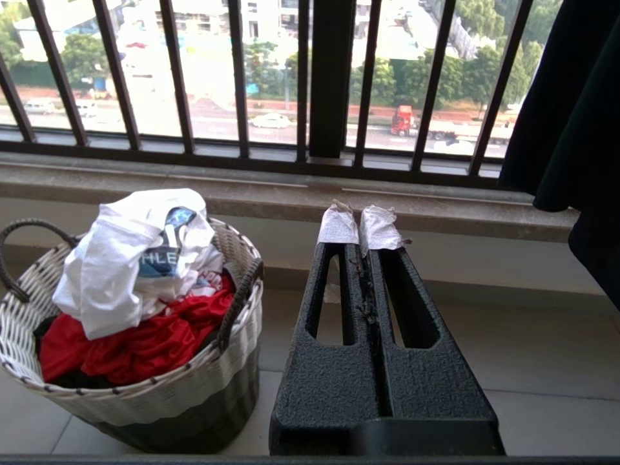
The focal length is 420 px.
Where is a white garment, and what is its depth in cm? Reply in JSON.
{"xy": [105, 296], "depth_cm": 49.0}
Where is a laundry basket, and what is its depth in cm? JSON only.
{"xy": [177, 414], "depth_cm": 58.8}
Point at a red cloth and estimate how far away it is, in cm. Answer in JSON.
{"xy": [140, 352], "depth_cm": 52.4}
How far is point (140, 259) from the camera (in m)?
0.537
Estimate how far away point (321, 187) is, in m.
0.956
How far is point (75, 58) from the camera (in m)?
0.878
